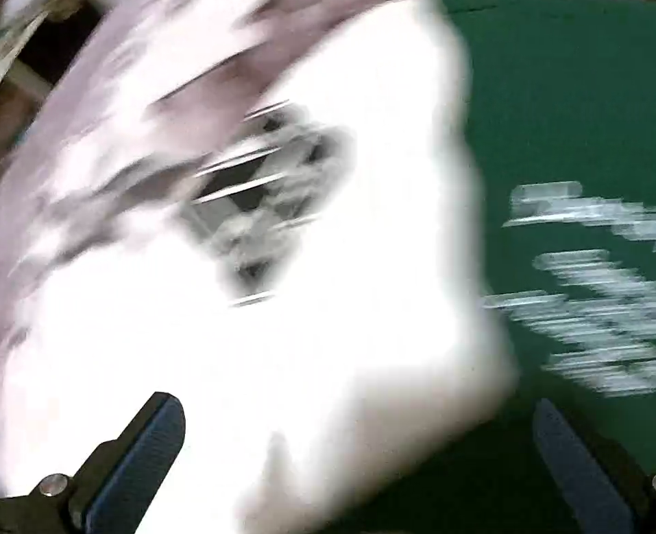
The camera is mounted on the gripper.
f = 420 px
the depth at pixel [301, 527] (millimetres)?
209 millimetres
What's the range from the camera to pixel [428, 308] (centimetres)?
20 centimetres
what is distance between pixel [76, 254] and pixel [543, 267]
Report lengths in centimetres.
42 centimetres
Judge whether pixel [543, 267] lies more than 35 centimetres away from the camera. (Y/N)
N
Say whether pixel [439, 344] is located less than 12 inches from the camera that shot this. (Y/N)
Y
